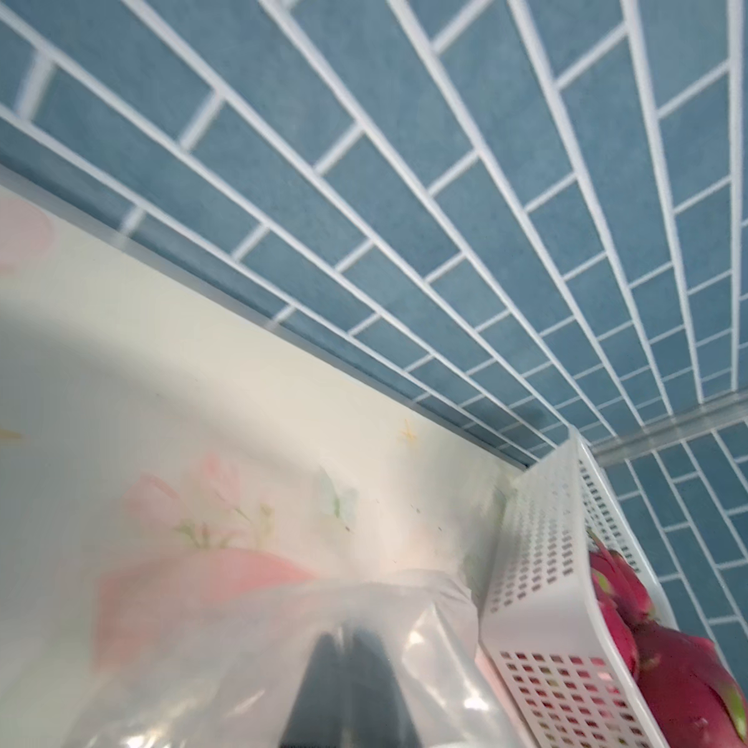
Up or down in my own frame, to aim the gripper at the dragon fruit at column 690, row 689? down
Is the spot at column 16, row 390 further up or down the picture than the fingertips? up
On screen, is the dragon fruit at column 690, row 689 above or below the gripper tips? below
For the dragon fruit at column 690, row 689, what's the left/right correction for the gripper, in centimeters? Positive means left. -25.9
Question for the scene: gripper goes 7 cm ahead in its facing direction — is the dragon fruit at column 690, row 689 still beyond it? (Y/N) Y
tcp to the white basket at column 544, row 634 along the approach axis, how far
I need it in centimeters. 13.3
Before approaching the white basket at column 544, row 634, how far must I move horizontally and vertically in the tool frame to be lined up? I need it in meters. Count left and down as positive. -0.141, 0.185
